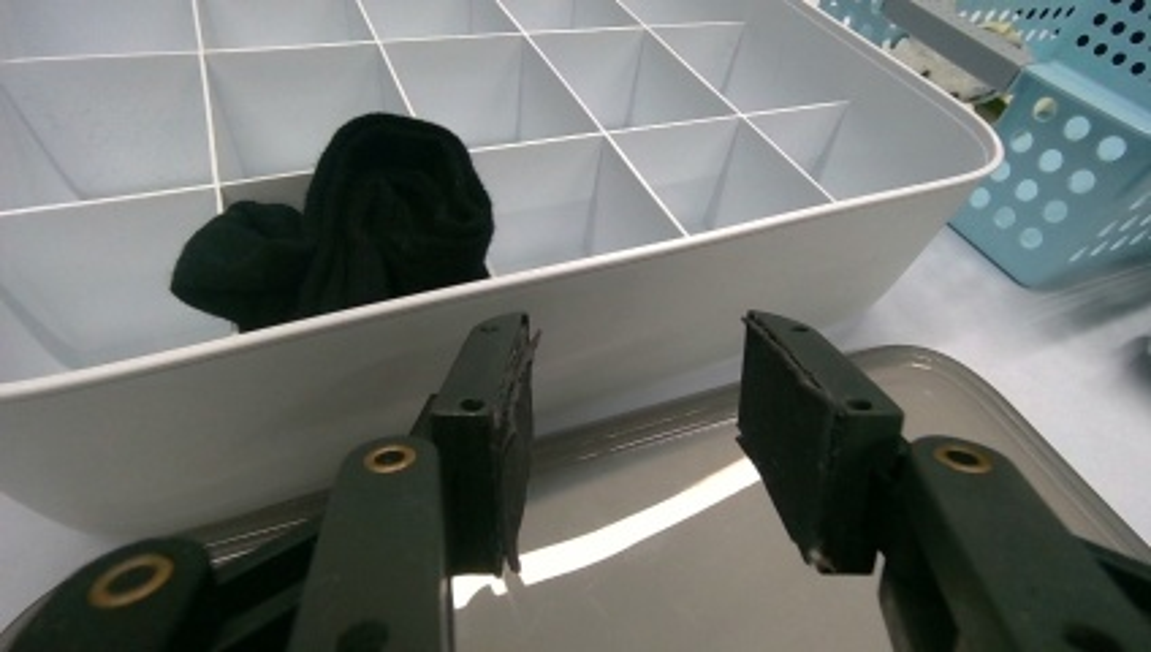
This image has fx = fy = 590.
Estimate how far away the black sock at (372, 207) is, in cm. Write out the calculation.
Real span ~ 6.9 cm
Opposite edges: (183, 250), (480, 184)
Apparent span = sqrt((480 - 183)**2 + (250 - 184)**2) = 304 px
Distance = focal length * real span / apparent span = 590 * 6.9 / 304 = 13.4 cm
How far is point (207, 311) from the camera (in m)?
0.13
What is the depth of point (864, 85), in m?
0.24
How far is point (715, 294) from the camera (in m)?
0.17
